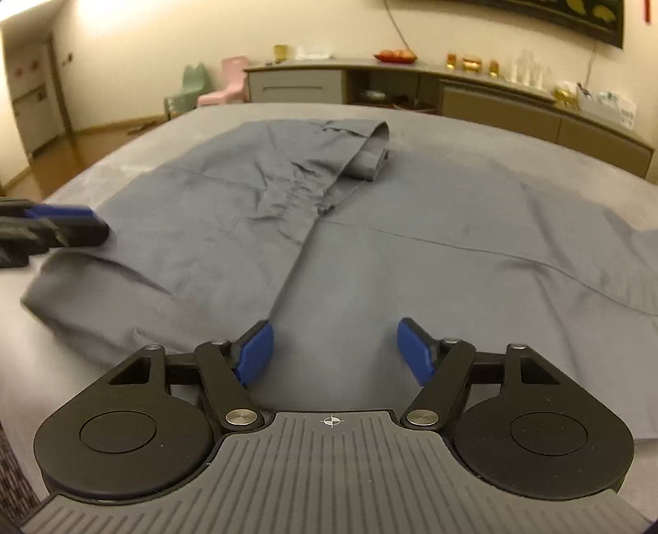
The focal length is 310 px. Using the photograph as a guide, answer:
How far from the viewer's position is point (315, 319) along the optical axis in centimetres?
15.1

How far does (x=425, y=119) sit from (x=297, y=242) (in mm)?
391

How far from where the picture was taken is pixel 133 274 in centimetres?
19.0

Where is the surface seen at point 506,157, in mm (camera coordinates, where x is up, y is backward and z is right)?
(148, -349, 232)

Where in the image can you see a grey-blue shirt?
(254, 214)

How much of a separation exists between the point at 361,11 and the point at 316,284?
1833mm

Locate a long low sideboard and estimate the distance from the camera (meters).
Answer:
(411,88), 1.424 meters

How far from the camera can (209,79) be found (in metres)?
1.925

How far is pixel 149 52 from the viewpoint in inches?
74.51

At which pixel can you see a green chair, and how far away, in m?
[185,90], 1.976 m

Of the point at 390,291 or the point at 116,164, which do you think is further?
the point at 116,164

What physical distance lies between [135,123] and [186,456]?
11.753 ft

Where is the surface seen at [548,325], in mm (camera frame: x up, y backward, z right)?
(-37, -157, 135)

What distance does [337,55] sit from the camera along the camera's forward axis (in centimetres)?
153.1

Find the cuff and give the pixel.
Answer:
(371, 152)

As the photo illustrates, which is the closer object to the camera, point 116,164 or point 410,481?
point 410,481

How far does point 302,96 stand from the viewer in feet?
4.870

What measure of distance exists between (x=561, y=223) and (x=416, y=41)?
161.9 centimetres

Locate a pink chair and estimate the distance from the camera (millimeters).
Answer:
[230,90], 1727 millimeters

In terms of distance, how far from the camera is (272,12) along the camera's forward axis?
1.437 meters

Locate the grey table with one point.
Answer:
[472, 147]

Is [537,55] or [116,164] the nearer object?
[116,164]

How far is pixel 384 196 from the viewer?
0.876 ft
